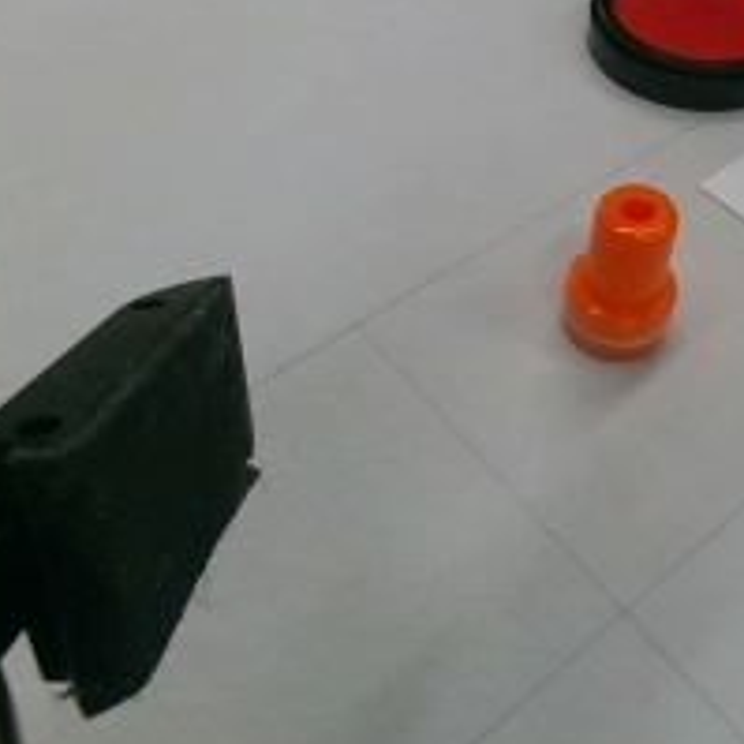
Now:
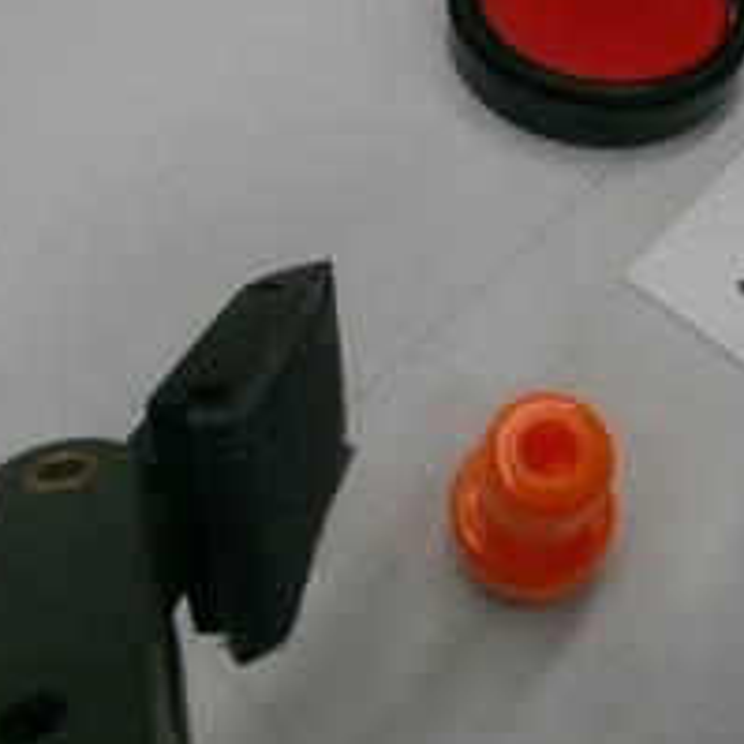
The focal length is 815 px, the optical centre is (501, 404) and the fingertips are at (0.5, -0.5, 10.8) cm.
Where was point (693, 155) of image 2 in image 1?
out of view
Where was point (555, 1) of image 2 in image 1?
[665, 10]
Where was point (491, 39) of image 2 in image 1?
[618, 28]
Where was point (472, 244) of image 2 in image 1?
[591, 158]
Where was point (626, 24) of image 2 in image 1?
[716, 26]
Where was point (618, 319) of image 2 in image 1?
[694, 213]
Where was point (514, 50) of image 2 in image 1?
[632, 36]
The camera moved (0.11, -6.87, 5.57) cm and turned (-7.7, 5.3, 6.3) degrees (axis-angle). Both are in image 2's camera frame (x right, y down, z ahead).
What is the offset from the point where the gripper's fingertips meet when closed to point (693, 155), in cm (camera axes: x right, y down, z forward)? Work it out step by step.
Match in image 1: out of view, so can't triangulate
Depth ≈ 17.5 cm
Right of the camera = (x - centre x) · depth / focal length = (693 - 501) · 17.5 / 815 = 4.1 cm
Down from the camera = (y - centre y) · depth / focal length = (155 - 404) · 17.5 / 815 = -5.3 cm
From the fingertips = (right, down, depth) - fingertips = (4.1, -5.3, 17.5) - (0.5, -0.5, 10.8) = (3.6, -4.8, 6.7) cm
Would the fingertips close on that exact spot? no
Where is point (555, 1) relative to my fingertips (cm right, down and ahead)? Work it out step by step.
Match in image 1: (665, 10)
Lens distortion: small
Without the rotation = (665, 10) rotated by (7.7, -5.3, -6.3) degrees = (545, -142)
Parallax in y = -142 - 1 = -143 px
Pixels from centre = -142 - 404 = -546 px
Depth = (focal length · move down - pixels from centre · move ahead) / parallax = (815 · (-6.87) - (-546) · 5.57) / (-143) = (-5599.05 - (-3041.22)) / (-143) = -2557.83 / (-143) = 17.9 cm
Right of the camera = (x - centre x) · depth / focal length = (555 - 501) · 17.9 / 815 = 1.2 cm
Down from the camera = (y - centre y) · depth / focal length = (1 - 404) · 17.9 / 815 = -8.9 cm
From the fingertips = (right, down, depth) - fingertips = (1.2, -8.9, 17.9) - (0.5, -0.5, 10.8) = (0.7, -8.4, 7.1) cm
Would the fingertips close on that exact spot? no
